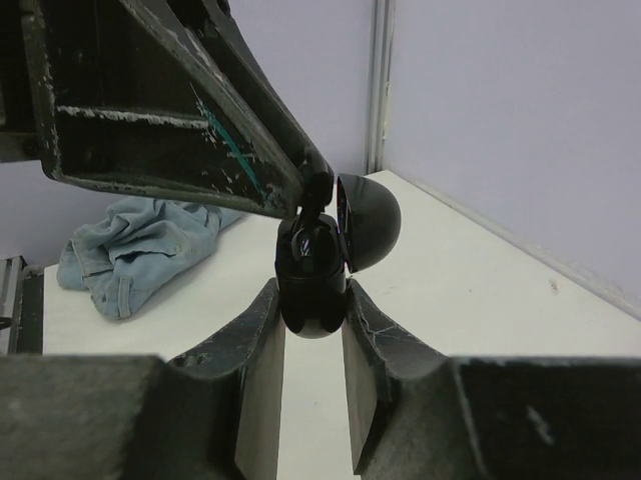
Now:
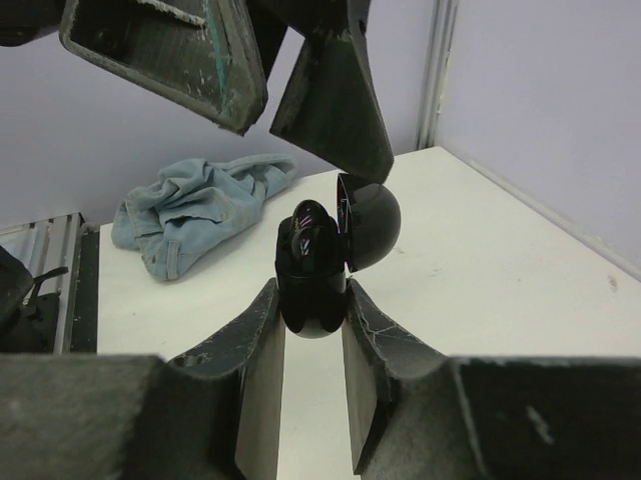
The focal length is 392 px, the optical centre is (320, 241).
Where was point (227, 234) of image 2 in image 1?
[182, 267]
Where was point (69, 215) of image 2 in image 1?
[9, 259]
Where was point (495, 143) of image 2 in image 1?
[437, 164]
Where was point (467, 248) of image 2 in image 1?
[419, 264]
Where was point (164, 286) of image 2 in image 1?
[116, 325]
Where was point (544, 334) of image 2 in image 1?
[496, 340]
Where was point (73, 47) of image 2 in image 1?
moved
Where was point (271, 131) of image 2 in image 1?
moved
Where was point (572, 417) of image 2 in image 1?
on the gripper
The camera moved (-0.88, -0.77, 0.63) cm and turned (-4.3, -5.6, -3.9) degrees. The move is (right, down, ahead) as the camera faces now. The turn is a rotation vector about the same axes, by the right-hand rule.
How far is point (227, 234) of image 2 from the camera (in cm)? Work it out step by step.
Same point in image 1: (182, 267)
Lens distortion: small
Corrected for the turn = (182, 267) rotated by (4.3, 5.6, 3.9) degrees = (223, 229)
Parallax in y = 229 - 234 = -5 px, too small to triangulate
Depth ≈ 60.4 cm
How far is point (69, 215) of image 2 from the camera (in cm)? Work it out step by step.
Same point in image 1: (9, 259)
Lens distortion: small
Corrected for the turn = (9, 259) rotated by (4.3, 5.6, 3.9) degrees = (67, 211)
Parallax in y = 211 - 215 = -4 px, too small to triangulate
Depth ≈ 69.4 cm
